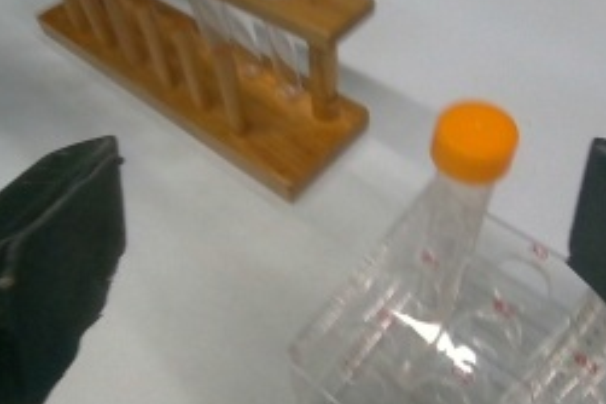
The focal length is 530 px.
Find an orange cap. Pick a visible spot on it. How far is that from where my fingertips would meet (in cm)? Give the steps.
Where the fingertips would meet: pixel (335, 165), depth ≈ 11.2 cm
Orange cap: pixel (474, 146), depth ≈ 13.1 cm
Ahead = object depth − fingertip depth = 13.1 − 11.2 = 1.9 cm
Right of the fingertips ≈ 3.6 cm
Down from the fingertips ≈ -0.4 cm
Straight-line distance = √(ahead² + right² + down²) = √(1.9² + 3.6² + (-0.4)²) = 4.1 cm
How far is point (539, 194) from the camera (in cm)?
26.2
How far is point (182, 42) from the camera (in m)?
0.26
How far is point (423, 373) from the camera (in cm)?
14.4
